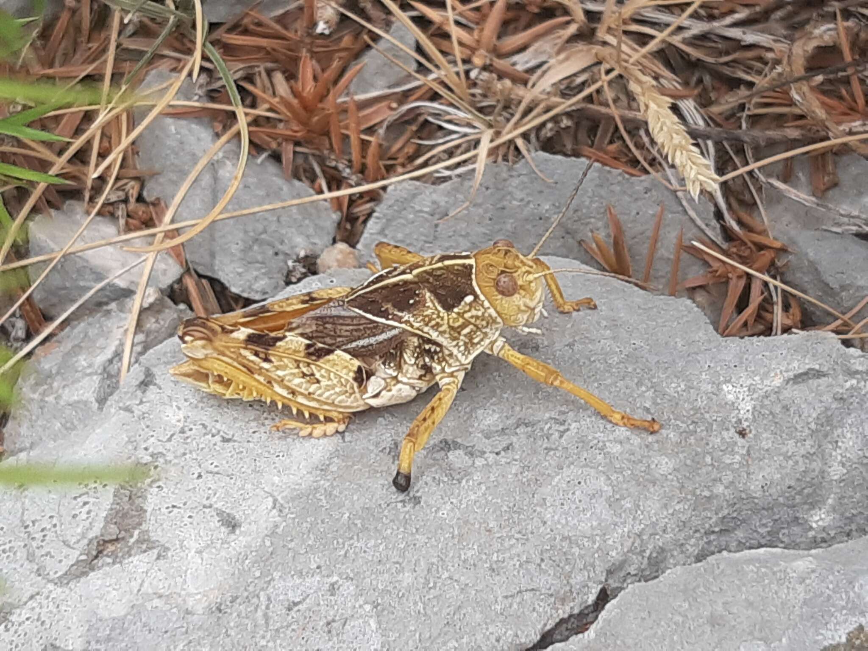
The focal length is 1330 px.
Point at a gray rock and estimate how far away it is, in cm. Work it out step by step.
Position in the image: (535, 212)
Opposite edges: (376, 210), (713, 218)
Size in pixels = √((713 - 376)² + (218 - 210)²) = 337 px
Physical size ≈ 4.3 cm
Distance = focal length × physical size / size in pixels = 1330 × 4.3 / 337 = 17.0 cm
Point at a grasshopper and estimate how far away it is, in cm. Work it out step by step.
Position in the image: (383, 341)
Opposite edges: (171, 369), (594, 306)
Size in pixels = √((594 - 171)² + (369 - 306)²) = 428 px
Physical size ≈ 4.3 cm
Distance = focal length × physical size / size in pixels = 1330 × 4.3 / 428 = 13.4 cm
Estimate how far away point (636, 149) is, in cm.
16.9
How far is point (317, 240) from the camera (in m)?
0.170
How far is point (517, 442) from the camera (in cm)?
13.3
